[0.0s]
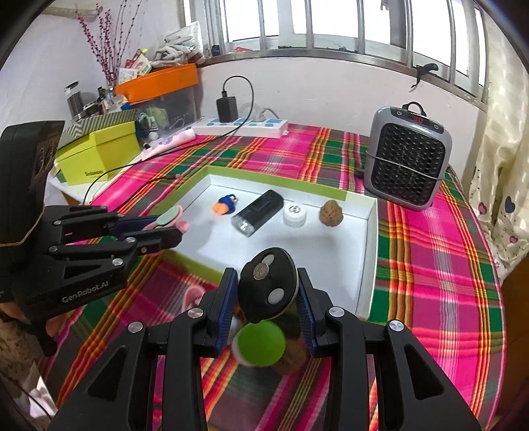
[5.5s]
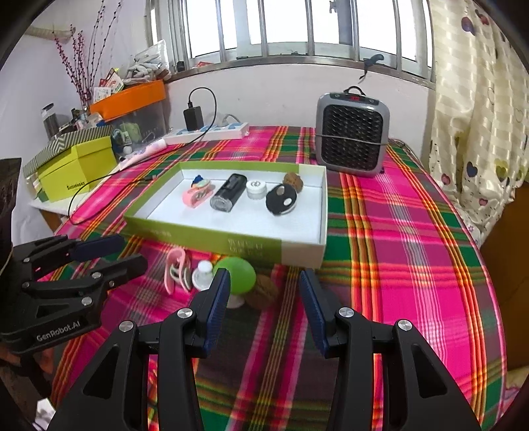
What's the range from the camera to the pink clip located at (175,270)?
I'd estimate 18.1 centimetres.
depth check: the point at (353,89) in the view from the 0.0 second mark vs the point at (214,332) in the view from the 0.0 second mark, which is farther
Farther: the point at (353,89) in the view from the 0.0 second mark
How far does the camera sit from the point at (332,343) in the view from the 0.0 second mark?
6.3 centimetres from the camera.
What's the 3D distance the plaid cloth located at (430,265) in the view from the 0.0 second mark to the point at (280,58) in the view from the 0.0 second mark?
Around 59.2 centimetres, point to point.
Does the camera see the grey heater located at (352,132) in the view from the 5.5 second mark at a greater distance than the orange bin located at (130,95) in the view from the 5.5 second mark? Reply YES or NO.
NO.
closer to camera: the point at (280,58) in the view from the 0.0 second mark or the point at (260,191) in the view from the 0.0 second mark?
I'd say the point at (260,191) in the view from the 0.0 second mark.
